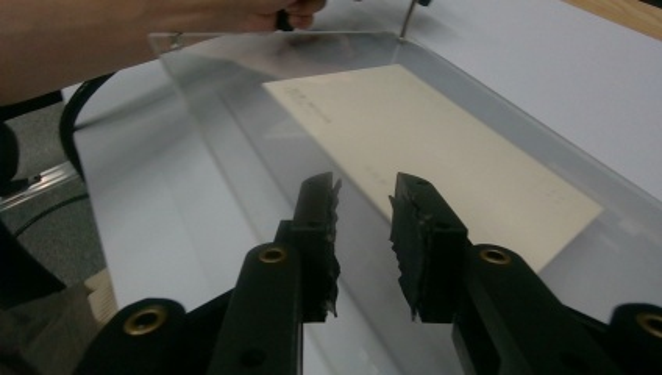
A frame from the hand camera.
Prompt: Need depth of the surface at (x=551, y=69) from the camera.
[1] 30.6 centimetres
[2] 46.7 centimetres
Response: 1

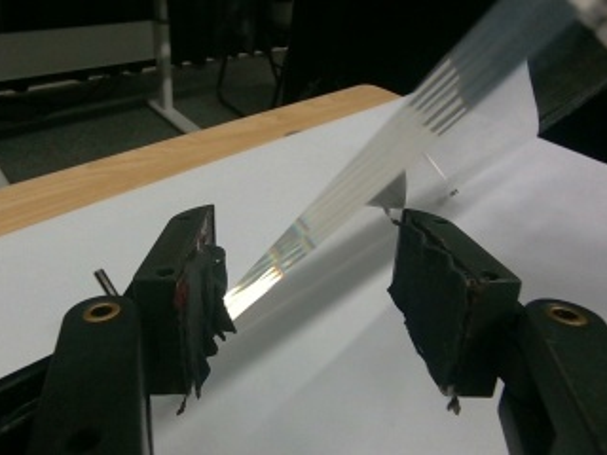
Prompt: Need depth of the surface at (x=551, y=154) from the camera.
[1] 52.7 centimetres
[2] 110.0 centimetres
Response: 1

